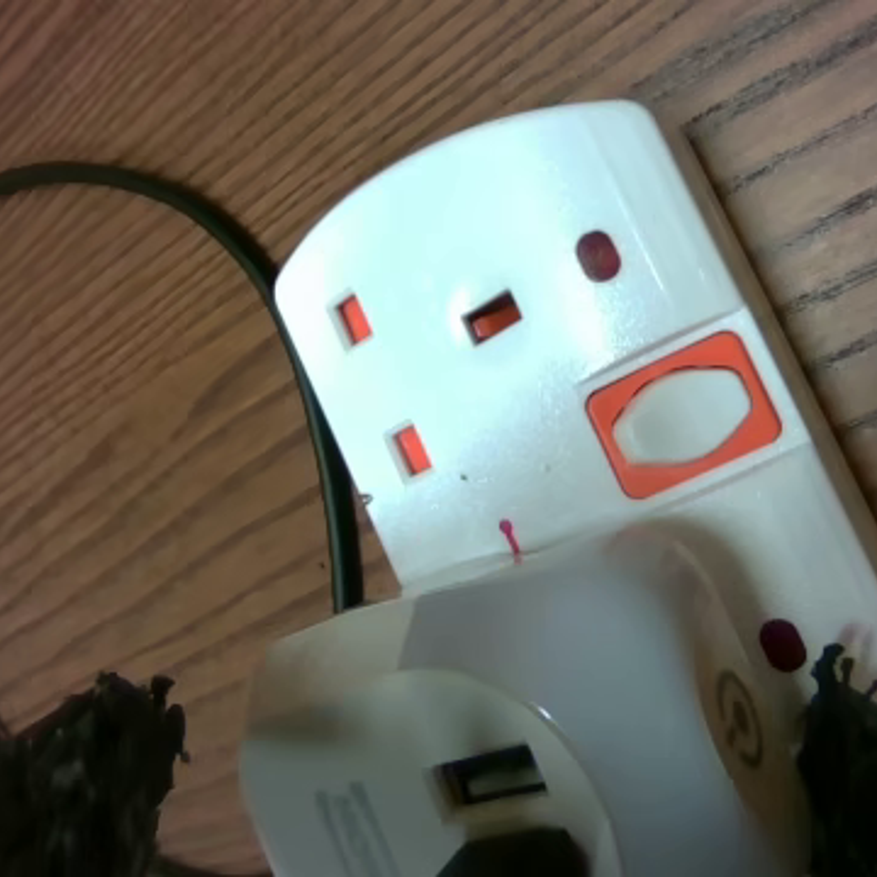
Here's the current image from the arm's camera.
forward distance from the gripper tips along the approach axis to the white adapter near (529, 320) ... 3cm
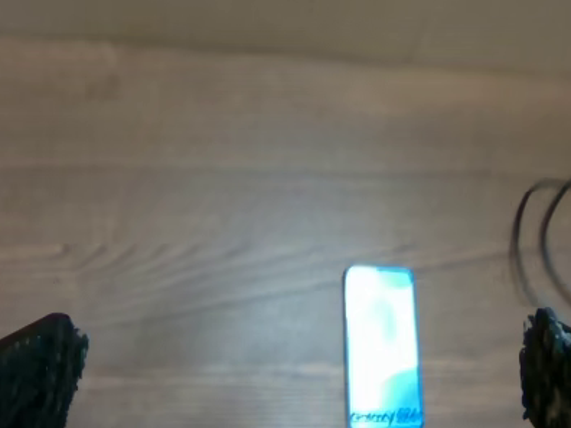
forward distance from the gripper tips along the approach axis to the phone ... 29cm
